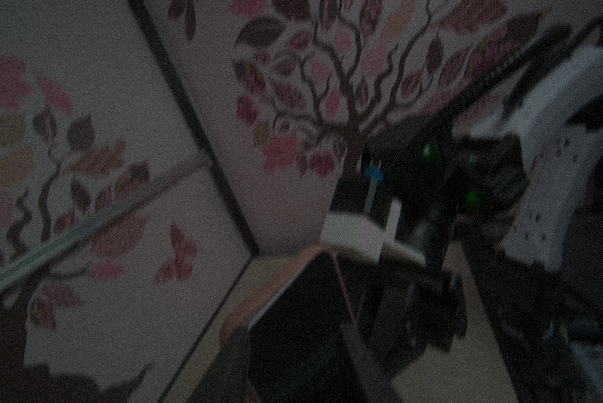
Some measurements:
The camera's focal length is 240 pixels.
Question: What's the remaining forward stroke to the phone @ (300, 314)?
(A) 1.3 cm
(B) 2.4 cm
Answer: B

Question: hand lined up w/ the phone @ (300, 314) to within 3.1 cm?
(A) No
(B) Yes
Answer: B

